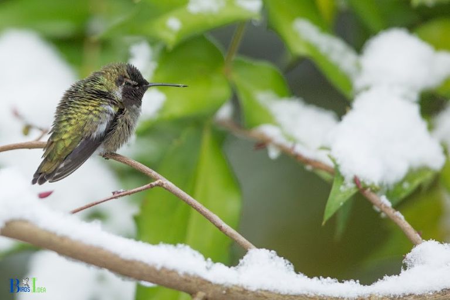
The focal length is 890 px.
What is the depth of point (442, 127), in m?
0.527
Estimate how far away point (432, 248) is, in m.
0.382
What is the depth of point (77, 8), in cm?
58.3
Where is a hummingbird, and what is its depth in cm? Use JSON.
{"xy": [94, 119], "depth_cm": 45.4}
